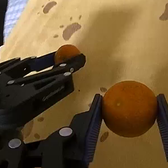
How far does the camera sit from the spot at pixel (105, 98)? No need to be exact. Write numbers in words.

eleven centimetres

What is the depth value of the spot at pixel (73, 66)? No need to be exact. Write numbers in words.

twenty-one centimetres

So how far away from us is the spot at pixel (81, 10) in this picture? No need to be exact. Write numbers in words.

thirty-three centimetres

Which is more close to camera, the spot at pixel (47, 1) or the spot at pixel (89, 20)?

the spot at pixel (89, 20)

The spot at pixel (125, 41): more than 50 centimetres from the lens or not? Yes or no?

no

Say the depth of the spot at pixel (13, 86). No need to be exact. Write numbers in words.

fifteen centimetres

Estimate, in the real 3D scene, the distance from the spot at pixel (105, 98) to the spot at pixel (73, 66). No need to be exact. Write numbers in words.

ten centimetres

